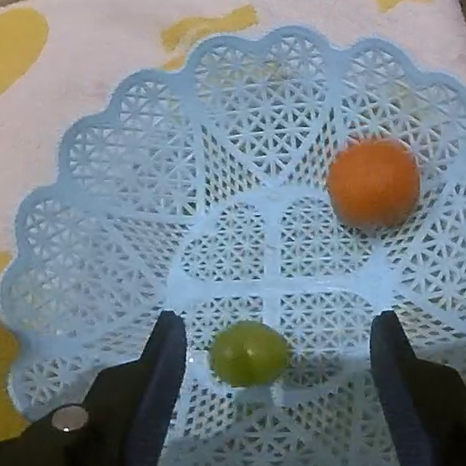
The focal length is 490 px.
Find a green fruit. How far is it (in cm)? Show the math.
Position in the image: (249, 354)
Edges: (210, 357), (288, 349)
Size in the image = sqrt((288 - 210)**2 + (357 - 349)**2) = 78 px
Physical size ~ 3.0 cm
Depth = focal length * physical size / size in the image = 490 * 3.0 / 78 = 18.8 cm
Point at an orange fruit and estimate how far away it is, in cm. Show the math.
Position in the image: (374, 181)
Edges: (327, 185), (419, 185)
Size in the image = 419 - 327 = 92 px
Physical size ~ 3.8 cm
Depth = focal length * physical size / size in the image = 490 * 3.8 / 92 = 20.2 cm
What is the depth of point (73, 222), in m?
0.21
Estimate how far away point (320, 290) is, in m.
0.21
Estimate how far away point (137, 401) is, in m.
0.08
